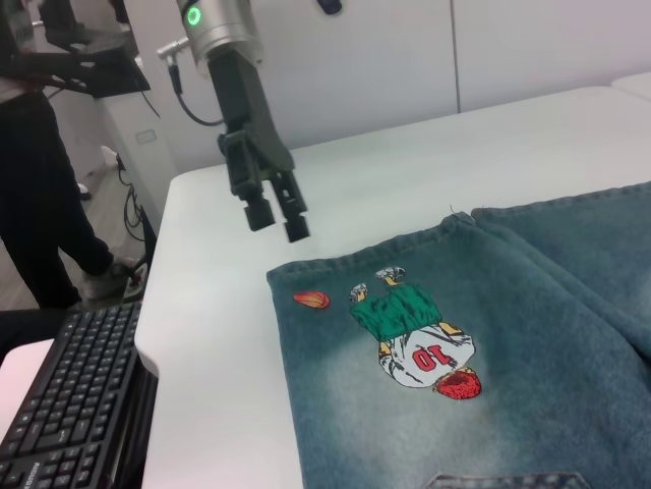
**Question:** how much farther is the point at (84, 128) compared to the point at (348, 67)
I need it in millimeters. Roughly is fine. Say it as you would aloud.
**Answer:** Two thousand two hundred thirty-nine millimetres.

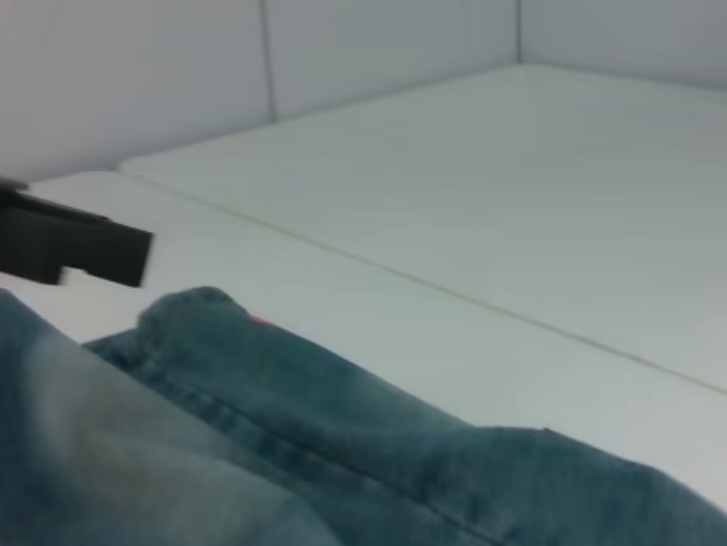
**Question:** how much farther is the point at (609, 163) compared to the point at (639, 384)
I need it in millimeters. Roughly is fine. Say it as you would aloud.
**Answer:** Three hundred seventy-five millimetres.

